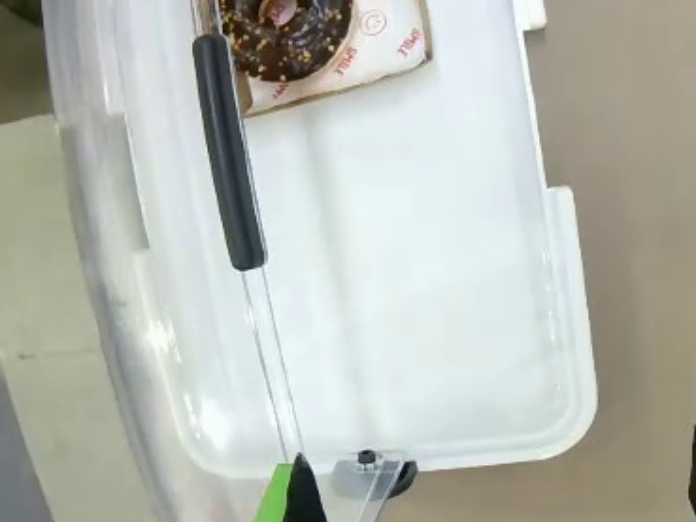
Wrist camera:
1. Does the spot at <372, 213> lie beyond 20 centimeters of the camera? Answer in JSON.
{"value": true}
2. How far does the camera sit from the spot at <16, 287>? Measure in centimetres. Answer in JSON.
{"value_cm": 160.0}
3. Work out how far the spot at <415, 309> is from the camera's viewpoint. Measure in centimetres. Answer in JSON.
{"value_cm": 45.4}
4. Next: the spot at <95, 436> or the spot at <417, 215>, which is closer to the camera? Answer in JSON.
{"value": "spot at <417, 215>"}
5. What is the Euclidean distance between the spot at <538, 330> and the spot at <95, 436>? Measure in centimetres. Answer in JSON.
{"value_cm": 147.0}
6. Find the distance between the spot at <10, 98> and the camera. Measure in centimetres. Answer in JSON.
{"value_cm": 88.3}
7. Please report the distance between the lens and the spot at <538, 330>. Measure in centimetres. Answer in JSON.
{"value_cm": 43.8}
